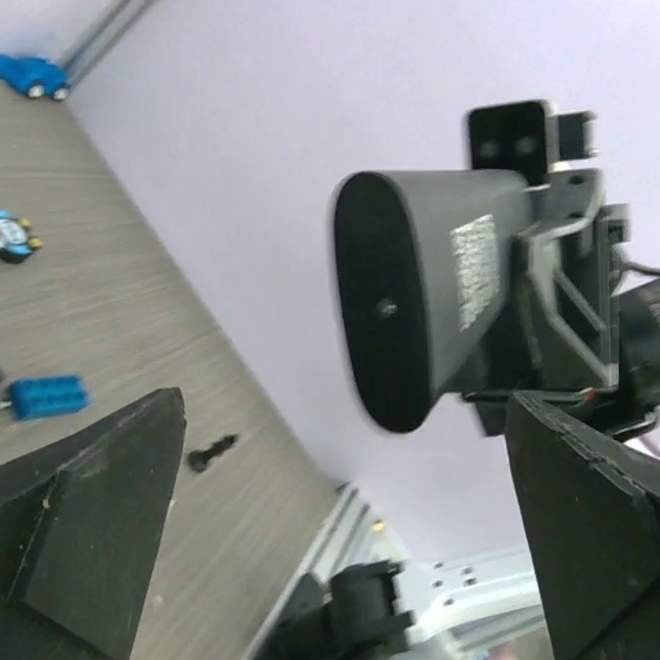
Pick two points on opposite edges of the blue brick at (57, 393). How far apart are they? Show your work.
Real size ≈ 6.4 cm
Opposite edges: (9, 401), (85, 390)
Size in pixels = √((85 − 9)² + (401 − 390)²) = 77 px
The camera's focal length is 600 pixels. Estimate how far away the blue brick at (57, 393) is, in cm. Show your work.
Depth = focal length × real size / size in pixels = 600 × 6.4 / 77 = 49.9 cm
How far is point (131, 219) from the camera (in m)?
0.816
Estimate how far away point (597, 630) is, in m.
0.094
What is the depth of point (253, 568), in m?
0.637
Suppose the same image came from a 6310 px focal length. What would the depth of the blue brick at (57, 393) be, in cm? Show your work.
Depth = focal length × real size / size in pixels = 6310 × 6.4 / 77 = 524.5 cm
